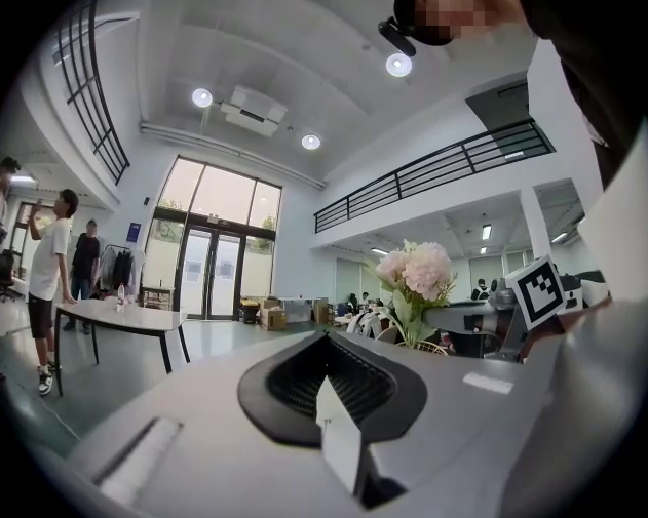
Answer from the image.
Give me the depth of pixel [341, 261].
Approximately 615.8 cm.
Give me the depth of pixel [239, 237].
Approximately 417.6 cm.
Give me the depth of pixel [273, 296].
Approximately 416.4 cm.
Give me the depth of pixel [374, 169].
Approximately 368.2 cm.
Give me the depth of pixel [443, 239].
Approximately 397.4 cm.
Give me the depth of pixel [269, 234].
Approximately 470.0 cm.
